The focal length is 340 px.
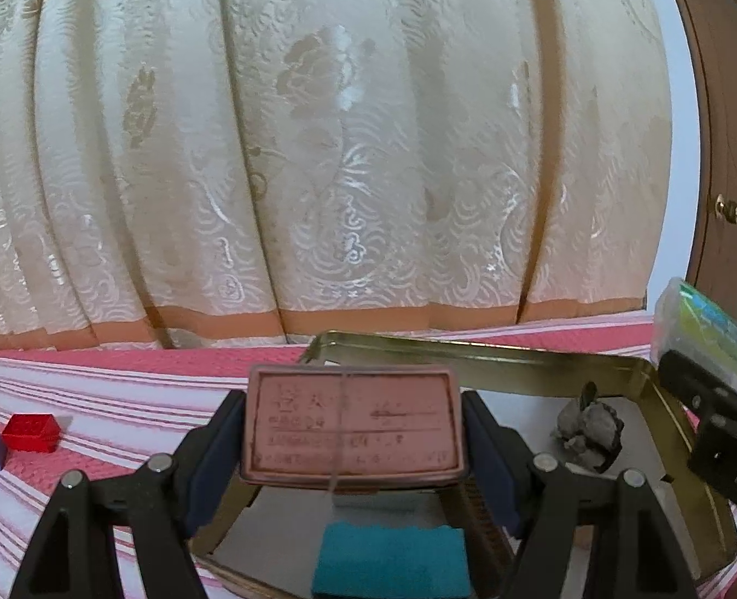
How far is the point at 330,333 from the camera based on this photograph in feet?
0.862

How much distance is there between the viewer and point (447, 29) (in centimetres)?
23.8

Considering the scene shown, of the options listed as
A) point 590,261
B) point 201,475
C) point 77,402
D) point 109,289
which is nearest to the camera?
point 201,475

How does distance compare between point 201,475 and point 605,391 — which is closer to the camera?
point 201,475

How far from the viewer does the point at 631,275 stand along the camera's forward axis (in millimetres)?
371

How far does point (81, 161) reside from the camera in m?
0.216

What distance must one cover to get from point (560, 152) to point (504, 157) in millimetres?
64

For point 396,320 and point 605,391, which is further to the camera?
point 396,320

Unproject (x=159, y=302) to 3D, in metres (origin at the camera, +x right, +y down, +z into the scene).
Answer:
(-0.241, 0.002, 0.333)

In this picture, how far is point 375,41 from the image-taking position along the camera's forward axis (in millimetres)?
222

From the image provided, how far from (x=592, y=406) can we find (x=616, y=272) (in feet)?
0.990

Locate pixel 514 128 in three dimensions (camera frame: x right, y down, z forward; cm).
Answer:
(14.0, -16.2, 26.5)

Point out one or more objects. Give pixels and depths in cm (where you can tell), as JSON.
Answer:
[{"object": "brown comb", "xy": [482, 530], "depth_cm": 12.8}, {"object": "red brick", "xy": [32, 431]}, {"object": "flat pink-brown tin", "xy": [353, 426], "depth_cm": 9.9}, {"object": "cream curtain", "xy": [307, 152], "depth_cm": 27.2}, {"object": "gold metal tray", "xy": [499, 353], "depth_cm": 24.5}, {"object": "pink striped cloth", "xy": [105, 416], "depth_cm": 22.0}]

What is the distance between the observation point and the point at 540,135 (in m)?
0.281

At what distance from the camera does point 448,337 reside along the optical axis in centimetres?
35.8

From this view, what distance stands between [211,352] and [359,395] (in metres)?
0.275

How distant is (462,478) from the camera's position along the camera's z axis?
9.1 centimetres

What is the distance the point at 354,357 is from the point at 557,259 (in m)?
0.250
